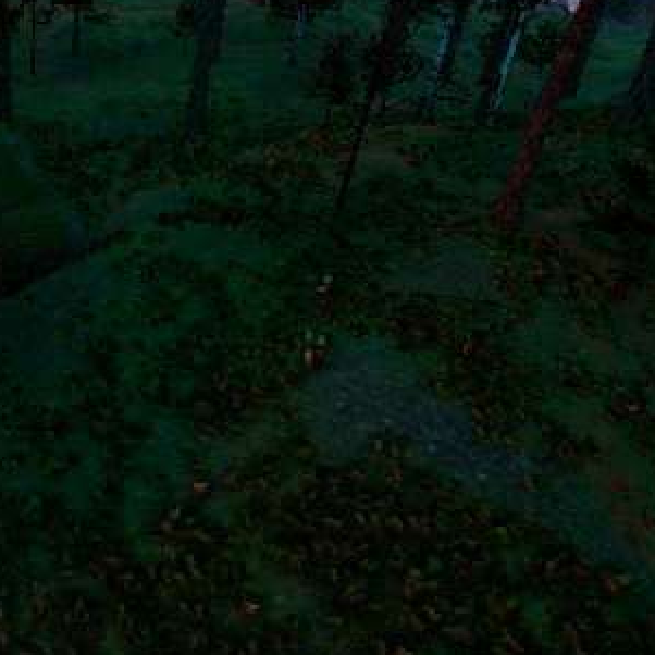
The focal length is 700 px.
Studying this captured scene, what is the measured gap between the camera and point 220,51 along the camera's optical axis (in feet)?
166

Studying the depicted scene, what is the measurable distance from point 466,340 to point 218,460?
5932 millimetres

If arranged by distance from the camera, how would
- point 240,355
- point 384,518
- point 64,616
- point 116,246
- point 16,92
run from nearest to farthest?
point 64,616 < point 384,518 < point 240,355 < point 116,246 < point 16,92

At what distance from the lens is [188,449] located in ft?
41.0

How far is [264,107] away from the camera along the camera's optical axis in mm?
37200

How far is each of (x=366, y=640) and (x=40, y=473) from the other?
6.72 m

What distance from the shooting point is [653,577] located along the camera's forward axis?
1249cm

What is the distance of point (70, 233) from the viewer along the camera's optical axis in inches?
774

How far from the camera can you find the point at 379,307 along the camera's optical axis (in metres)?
16.5

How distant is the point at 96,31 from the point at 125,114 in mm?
18644

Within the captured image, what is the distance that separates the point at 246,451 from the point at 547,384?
6.07 metres

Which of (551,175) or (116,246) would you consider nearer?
(116,246)

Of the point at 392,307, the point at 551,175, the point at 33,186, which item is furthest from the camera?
the point at 551,175

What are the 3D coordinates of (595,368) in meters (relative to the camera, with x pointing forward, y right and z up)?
(15.86, 5.38, -0.94)

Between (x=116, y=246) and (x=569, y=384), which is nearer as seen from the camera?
(x=569, y=384)

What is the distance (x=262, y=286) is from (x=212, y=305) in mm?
1454

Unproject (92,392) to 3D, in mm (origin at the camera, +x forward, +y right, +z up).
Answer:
(14042, -4999, -1379)

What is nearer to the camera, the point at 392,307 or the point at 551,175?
the point at 392,307

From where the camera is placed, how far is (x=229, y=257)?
1856 centimetres

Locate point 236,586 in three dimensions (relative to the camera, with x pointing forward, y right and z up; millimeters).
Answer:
(10432, -1437, -4024)

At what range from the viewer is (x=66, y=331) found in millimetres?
16668

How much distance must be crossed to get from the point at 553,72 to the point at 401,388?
1172cm

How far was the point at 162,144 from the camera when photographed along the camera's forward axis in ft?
103
